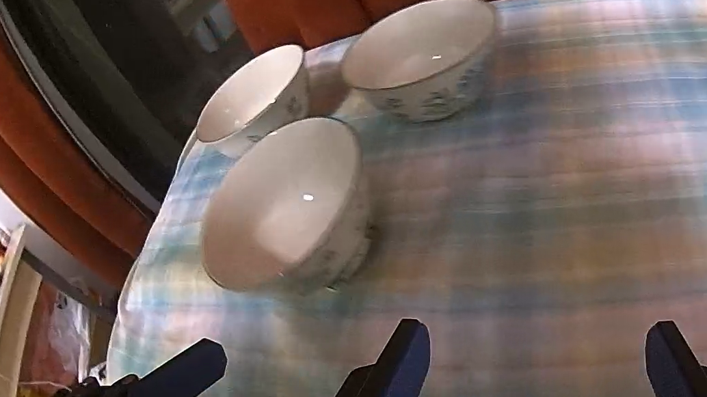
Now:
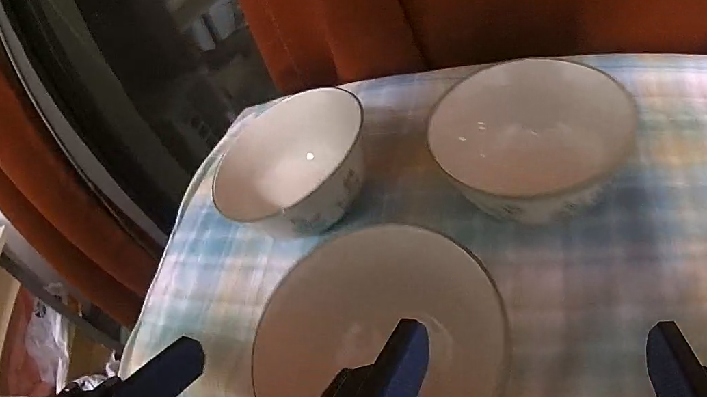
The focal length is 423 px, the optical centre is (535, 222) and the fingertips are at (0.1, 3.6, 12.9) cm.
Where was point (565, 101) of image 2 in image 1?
[453, 28]
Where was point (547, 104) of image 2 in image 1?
[441, 33]
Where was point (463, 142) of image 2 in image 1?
[374, 69]
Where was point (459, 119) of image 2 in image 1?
[371, 52]
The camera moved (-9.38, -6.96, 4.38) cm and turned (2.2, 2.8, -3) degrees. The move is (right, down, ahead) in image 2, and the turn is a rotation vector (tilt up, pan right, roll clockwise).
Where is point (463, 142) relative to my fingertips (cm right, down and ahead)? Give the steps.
Match in image 1: (374, 69)
Lens distortion: too large to triangulate
Depth by eye ≈ 26.7 cm
Right of the camera = (x - centre x) * depth / focal length = (463 - 535) * 26.7 / 423 = -4.5 cm
Down from the camera = (y - centre y) * depth / focal length = (142 - 222) * 26.7 / 423 = -5.0 cm
From the fingertips = (right, down, depth) - fingertips = (-4.5, -5.0, 26.7) - (0.1, 3.6, 12.9) = (-4.6, -8.6, 13.8) cm
Would closing now pinch that exact spot? no
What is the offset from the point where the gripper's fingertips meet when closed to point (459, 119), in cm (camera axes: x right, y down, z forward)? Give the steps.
Match in image 1: (371, 52)
Lens distortion: too large to triangulate
Depth by eye ≈ 26.4 cm
Right of the camera ≈ -4.9 cm
Down from the camera ≈ -6.6 cm
From the fingertips = (right, down, depth) - fingertips = (-4.9, -6.6, 26.4) - (0.1, 3.6, 12.9) = (-5.0, -10.2, 13.5) cm
Would closing now pinch that exact spot? no
